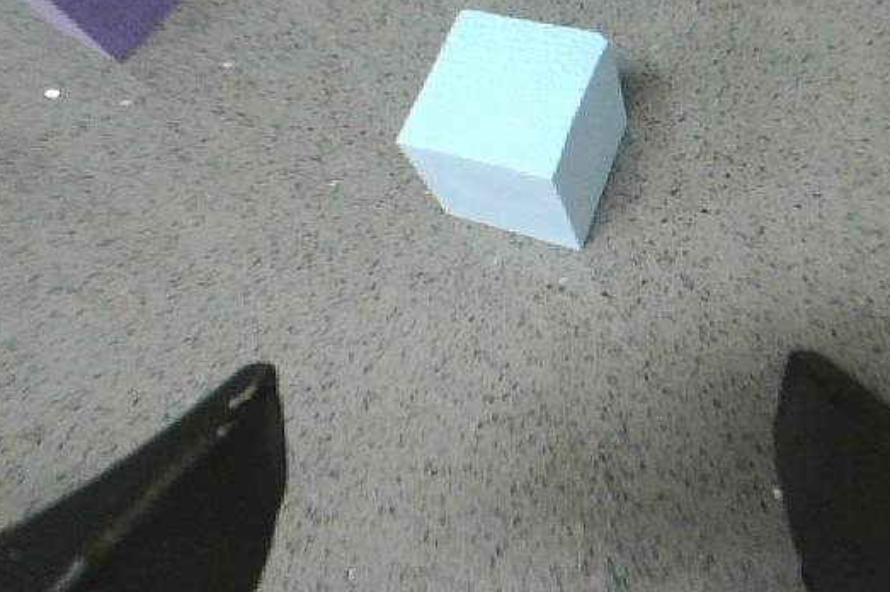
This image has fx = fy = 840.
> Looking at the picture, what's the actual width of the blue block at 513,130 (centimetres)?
I'd say 8.0 centimetres.
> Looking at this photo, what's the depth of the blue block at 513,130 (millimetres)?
It's 285 millimetres away.
